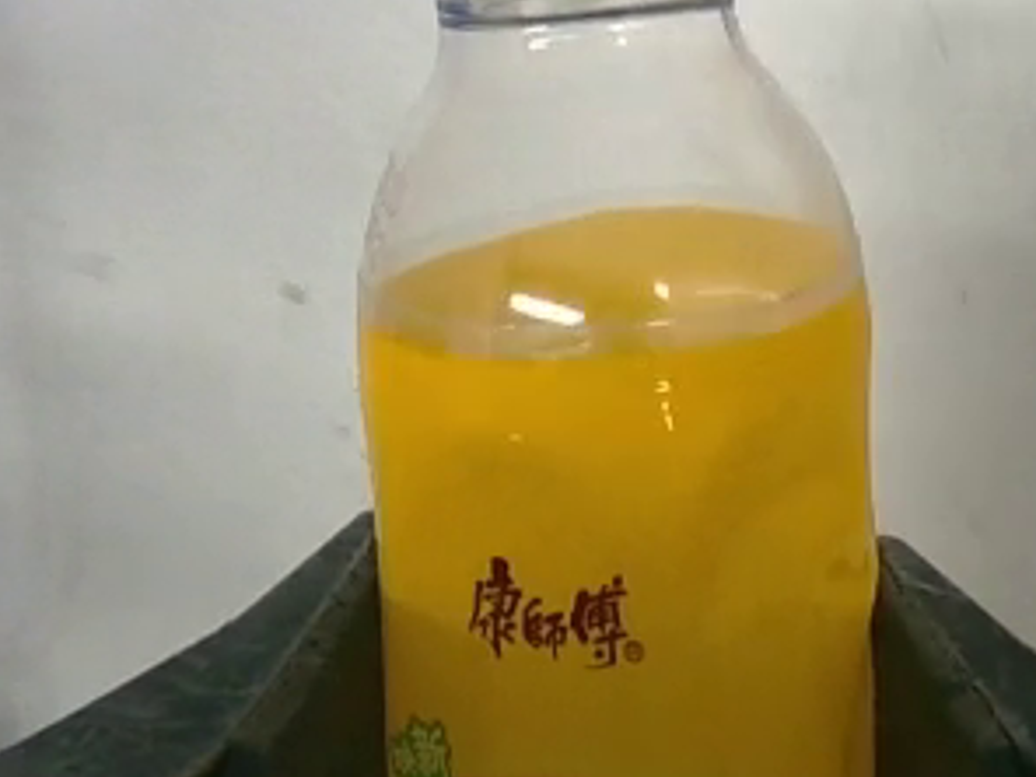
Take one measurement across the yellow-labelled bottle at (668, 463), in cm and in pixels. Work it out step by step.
Physical size ≈ 4.2 cm
Opposite edges: (377, 476), (867, 455)
Size in the image = √((867 - 377)² + (476 - 455)²) = 490 px
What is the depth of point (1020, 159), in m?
0.25
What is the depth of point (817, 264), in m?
0.11
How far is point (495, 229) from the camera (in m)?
0.11
